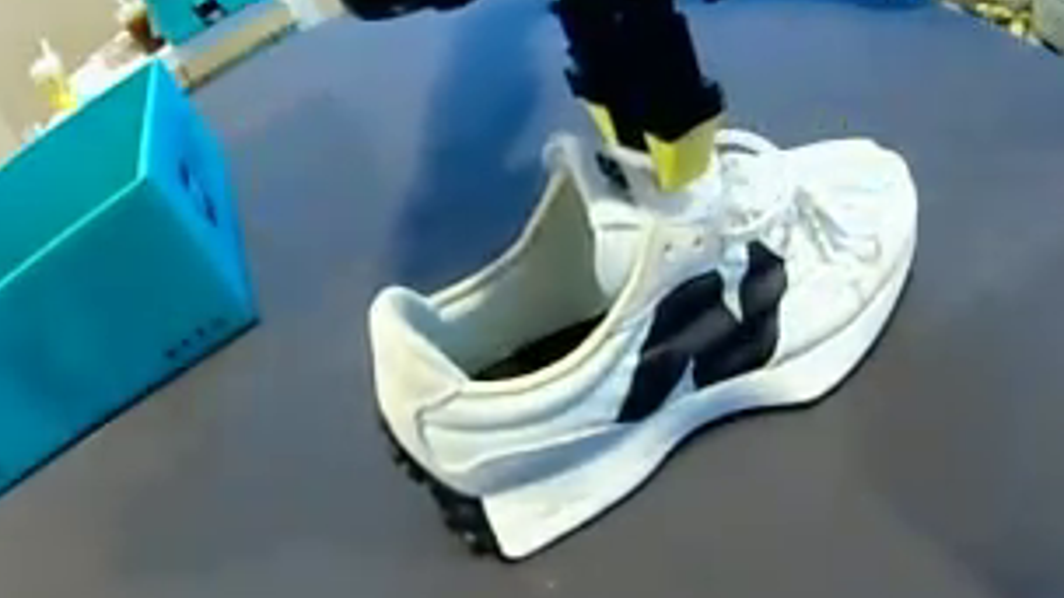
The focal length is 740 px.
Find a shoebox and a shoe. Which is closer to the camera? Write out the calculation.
Shoebox: at (82, 278), depth ≈ 43.1 cm
Shoe: at (642, 316), depth ≈ 27.6 cm
Comparison: 27.6 < 43.1
Closer: shoe
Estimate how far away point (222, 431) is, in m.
0.45
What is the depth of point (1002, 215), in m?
0.34
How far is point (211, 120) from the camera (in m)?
0.86
